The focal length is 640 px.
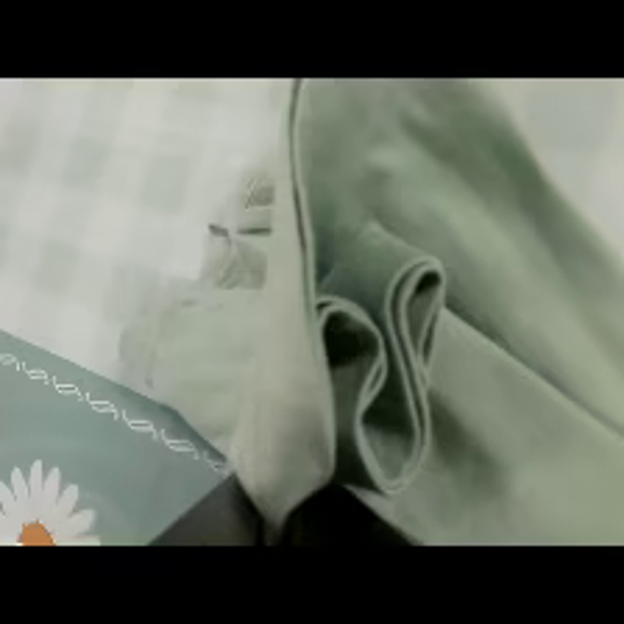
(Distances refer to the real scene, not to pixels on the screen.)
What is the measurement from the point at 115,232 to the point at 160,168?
5.4 cm

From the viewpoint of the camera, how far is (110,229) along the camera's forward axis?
0.442m

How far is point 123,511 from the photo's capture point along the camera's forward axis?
1.356 ft

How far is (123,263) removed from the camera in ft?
1.421

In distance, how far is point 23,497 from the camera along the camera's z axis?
0.459 metres

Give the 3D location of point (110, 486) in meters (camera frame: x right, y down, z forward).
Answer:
(-0.106, 0.091, 0.421)

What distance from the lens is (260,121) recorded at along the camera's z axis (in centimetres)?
38.5

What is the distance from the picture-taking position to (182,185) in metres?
0.413

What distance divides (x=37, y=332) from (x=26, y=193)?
0.109m

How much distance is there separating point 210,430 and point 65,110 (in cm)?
26.9

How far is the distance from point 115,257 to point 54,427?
0.128m

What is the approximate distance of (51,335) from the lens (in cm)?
46.2

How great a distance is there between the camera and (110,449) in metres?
0.424

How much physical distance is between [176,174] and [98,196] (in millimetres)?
69

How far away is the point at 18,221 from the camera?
0.486m

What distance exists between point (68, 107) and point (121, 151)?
6.6 cm

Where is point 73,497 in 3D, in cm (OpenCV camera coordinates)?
(-13.4, 10.2, 43.6)

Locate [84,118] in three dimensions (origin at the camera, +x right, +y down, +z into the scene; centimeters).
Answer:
(-13.4, -16.6, 46.3)
